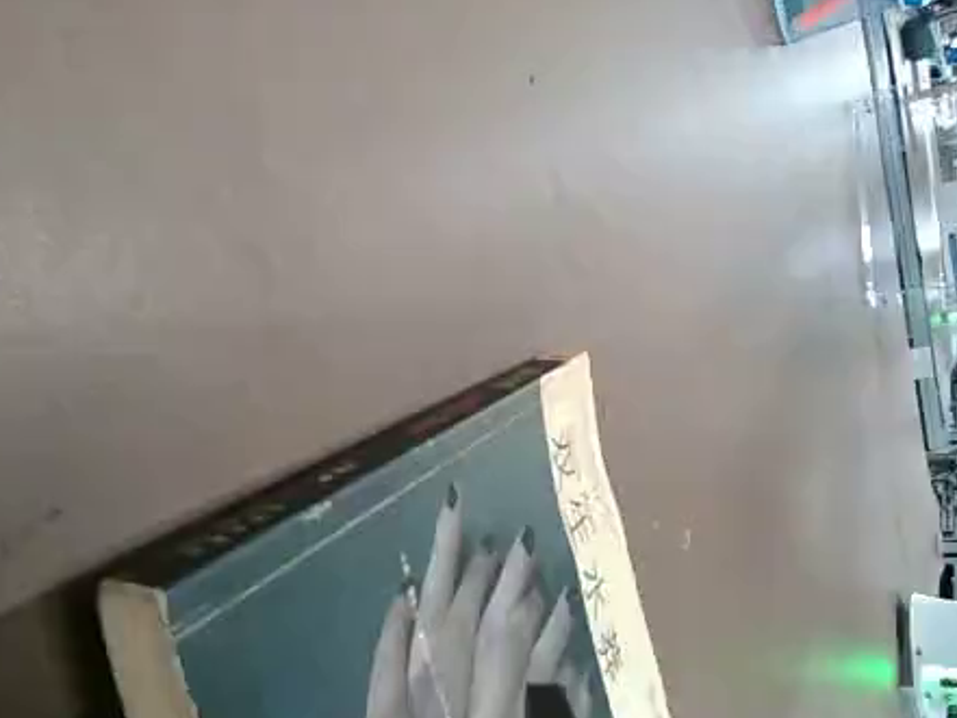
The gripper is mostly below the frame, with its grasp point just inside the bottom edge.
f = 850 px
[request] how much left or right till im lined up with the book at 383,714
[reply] Right by 4 mm.
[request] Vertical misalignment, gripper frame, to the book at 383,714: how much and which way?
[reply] Down by 2 mm.
